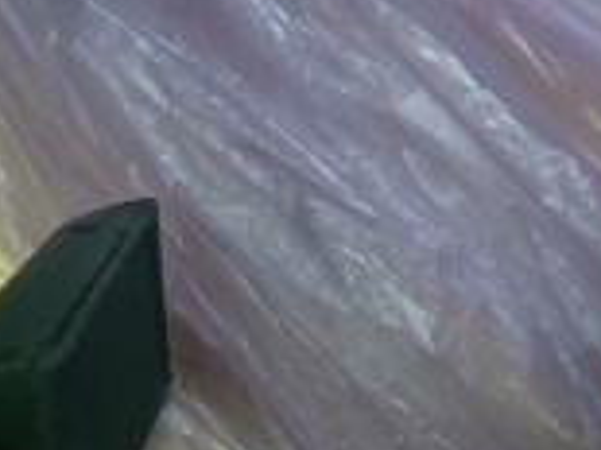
The difference in camera distance, the crinkled bag @ column 467, row 71 minus pixel column 347, row 432, is 24 mm.
From the camera's viewpoint, the closer of pixel column 83, row 320 and pixel column 316, row 289 is pixel column 83, row 320.
Measured from the camera, pixel column 350, row 277 is 93 mm away.
The distance separating pixel column 83, row 320 and the crinkled bag @ column 467, row 71 is roughly 65 mm.
From the viewpoint of this photo, pixel column 40, row 71 is 109 mm away.
distance from pixel column 40, row 71 to pixel column 350, row 277 is roughly 49 mm
